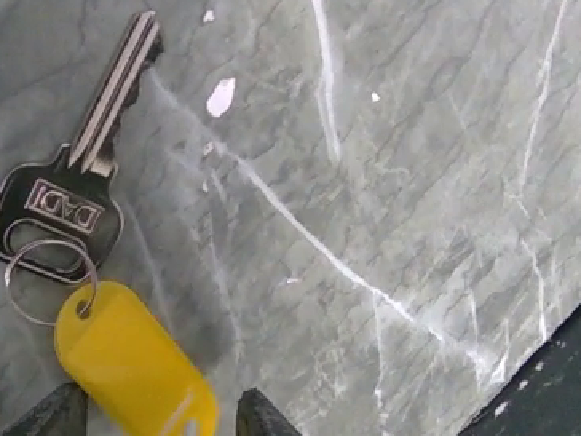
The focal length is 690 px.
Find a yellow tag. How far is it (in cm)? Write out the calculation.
Location: (126, 363)
Edges: (101, 408), (173, 340)
Span in pixels = sqrt((173 - 101)**2 + (408 - 340)**2) = 99 px
Actual span ~ 2.0 cm
Depth = focal length * actual span / span in pixels = 690 * 2.0 / 99 = 13.9 cm
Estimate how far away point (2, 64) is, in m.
0.120
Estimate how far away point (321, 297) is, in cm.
17.0
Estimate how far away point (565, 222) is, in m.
0.196
